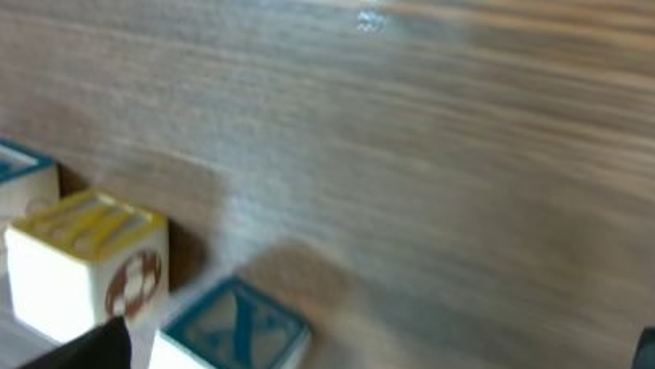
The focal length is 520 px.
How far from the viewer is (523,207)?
10.8cm

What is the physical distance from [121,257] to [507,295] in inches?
3.92

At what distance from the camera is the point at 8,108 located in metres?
0.17

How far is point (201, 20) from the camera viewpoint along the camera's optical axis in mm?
129

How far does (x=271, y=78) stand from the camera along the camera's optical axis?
4.94 inches

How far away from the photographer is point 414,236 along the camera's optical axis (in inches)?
4.84

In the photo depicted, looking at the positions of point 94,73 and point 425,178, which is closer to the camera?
point 425,178

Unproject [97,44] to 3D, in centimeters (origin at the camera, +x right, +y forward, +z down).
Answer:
(-6.2, 14.7, -3.8)

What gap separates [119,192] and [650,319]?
14.6cm

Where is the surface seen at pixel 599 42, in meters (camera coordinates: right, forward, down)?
(0.050, 0.090, -0.026)

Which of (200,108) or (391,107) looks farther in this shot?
(200,108)

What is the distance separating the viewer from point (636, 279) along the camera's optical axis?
10.2cm

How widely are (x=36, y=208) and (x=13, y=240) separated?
2.6 cm

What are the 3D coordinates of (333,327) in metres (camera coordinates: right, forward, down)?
(0.002, 0.145, 0.039)

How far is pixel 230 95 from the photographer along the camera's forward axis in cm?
13.3

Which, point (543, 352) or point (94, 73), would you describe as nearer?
point (543, 352)

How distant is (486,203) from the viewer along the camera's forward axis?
4.39 inches

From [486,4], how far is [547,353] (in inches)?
3.14

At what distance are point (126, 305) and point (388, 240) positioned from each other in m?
0.08

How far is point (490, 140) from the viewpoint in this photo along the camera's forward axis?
10.6 cm

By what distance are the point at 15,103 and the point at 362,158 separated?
119 millimetres
